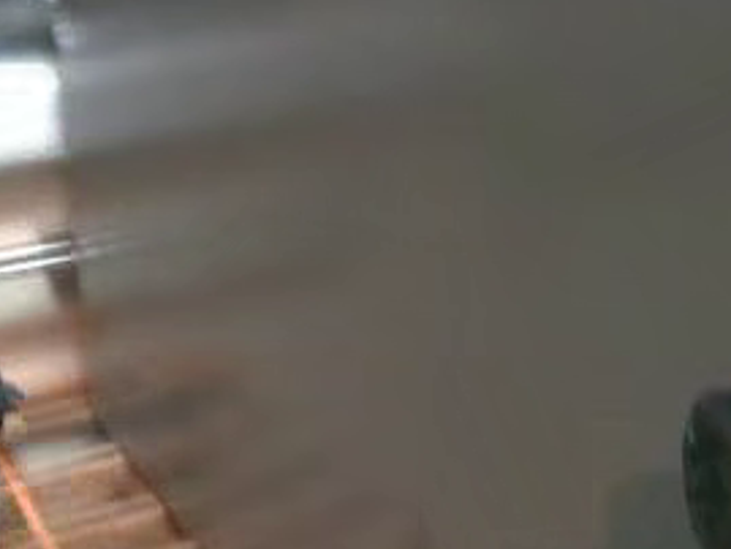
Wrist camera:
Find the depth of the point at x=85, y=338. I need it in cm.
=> around 55.0 centimeters
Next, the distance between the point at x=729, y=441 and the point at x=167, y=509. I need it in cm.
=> around 43.0 centimeters
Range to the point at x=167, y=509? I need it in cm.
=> around 49.7 centimeters
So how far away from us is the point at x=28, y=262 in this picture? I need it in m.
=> around 0.551 meters
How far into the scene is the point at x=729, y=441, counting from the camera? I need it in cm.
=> around 9.6 centimeters
